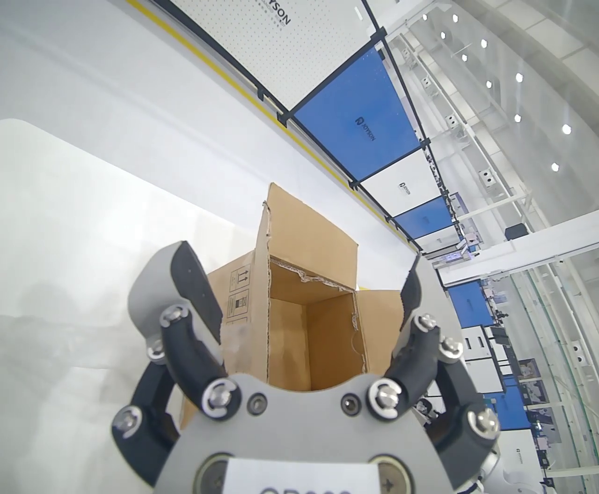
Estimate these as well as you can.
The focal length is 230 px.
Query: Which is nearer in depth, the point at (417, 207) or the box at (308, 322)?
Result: box at (308, 322)
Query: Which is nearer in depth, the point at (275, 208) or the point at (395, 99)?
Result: point at (275, 208)
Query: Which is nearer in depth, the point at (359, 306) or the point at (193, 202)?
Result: point at (359, 306)
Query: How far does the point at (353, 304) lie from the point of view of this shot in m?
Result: 0.51
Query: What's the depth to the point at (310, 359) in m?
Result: 0.54
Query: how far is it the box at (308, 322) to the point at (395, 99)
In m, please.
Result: 2.51
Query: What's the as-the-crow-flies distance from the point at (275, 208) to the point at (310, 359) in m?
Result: 0.39
